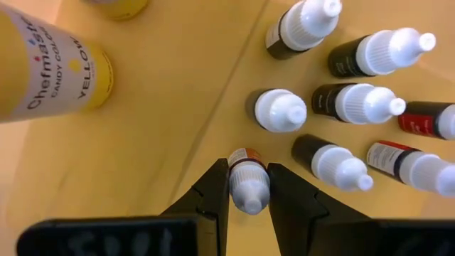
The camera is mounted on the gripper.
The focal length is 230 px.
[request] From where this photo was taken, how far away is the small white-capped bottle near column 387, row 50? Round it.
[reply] Approximately 9 cm
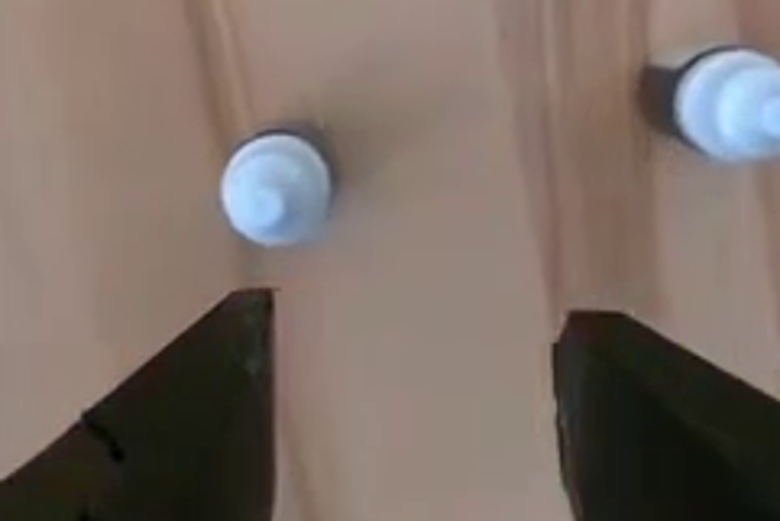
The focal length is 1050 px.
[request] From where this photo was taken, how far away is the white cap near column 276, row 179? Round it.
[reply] Approximately 16 cm
